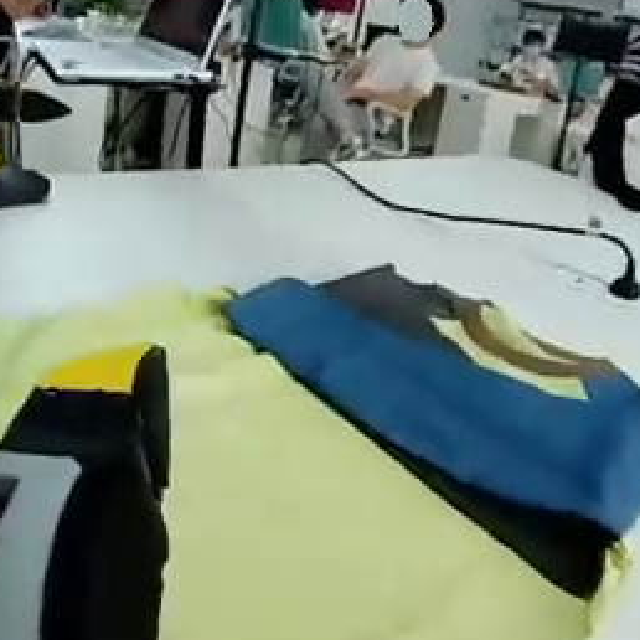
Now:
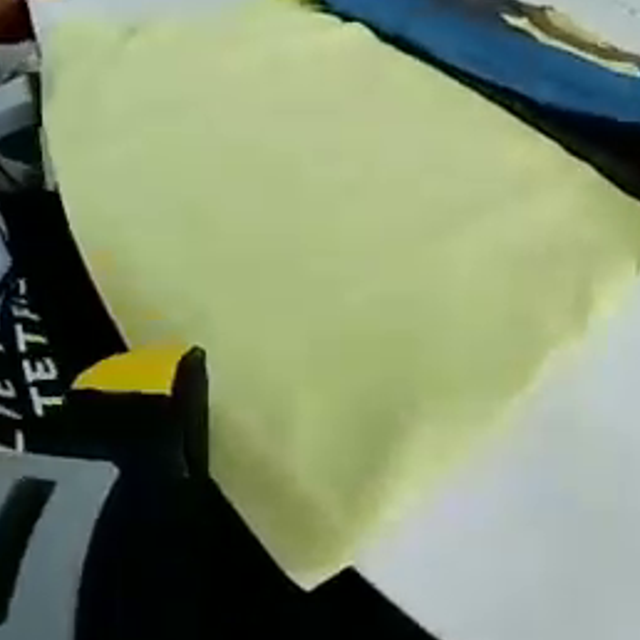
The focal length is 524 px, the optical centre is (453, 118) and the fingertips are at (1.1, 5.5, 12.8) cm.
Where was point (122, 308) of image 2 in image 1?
out of view
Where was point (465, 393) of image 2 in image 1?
out of view
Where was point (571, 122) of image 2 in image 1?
[495, 504]
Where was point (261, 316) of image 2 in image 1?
out of view
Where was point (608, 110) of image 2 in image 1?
[539, 485]
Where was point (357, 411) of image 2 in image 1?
out of view
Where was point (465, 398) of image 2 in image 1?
out of view
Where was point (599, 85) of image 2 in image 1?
[533, 426]
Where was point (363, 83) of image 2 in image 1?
[268, 447]
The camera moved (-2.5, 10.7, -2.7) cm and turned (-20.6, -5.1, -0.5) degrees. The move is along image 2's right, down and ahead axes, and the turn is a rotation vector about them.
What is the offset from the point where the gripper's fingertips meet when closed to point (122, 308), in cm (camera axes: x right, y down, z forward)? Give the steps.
Match in image 1: out of view, so can't triangulate
Estimated depth ≈ 13.6 cm
Right of the camera ≈ -10.7 cm
Down from the camera ≈ 6.1 cm
From the fingertips = (right, down, depth) − fingertips = (-10.7, 6.1, 13.6) − (1.1, 5.5, 12.8) = (-11.8, 0.6, 0.8) cm
Between the fingers? no
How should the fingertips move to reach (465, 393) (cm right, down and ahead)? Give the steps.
Match in image 1: out of view, so can't triangulate
Estimated depth ≈ 14.0 cm
Right of the camera ≈ 0.3 cm
Down from the camera ≈ 8.2 cm
From the fingertips = (right, down, depth) − fingertips = (0.3, 8.2, 14.0) − (1.1, 5.5, 12.8) = (-0.8, 2.7, 1.2) cm
Between the fingers? no
